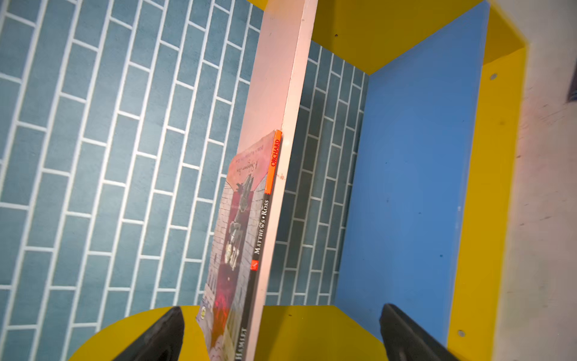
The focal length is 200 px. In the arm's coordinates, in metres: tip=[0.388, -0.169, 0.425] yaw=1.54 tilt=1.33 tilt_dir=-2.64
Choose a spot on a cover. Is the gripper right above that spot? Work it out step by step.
Cover: pixel (223, 316)
Where the gripper would land: (534, 313)
Error right in the image ≈ -0.103 m
Error up in the image ≈ -0.002 m
Image right, in the arm's axes = (cos(yaw), sin(yaw)) = (cos(1.54), sin(1.54)) = (0.031, 1.000)
Image up, in the arm's axes = (-sin(yaw), cos(yaw)) = (-1.000, 0.031)
Move = error right × image right + error up × image up = -0.103 × (0.031, 1.000) + (-0.002) × (-1.000, 0.031) = (-0.001, -0.103) m
Goal = tip + move = (0.388, -0.169) + (-0.001, -0.103) = (0.387, -0.272) m
Distance to move = √((-0.001)² + (-0.103)²) = 0.103 m
Lined up (within 0.02 m)? 0.103 ≥ 0.02, so no
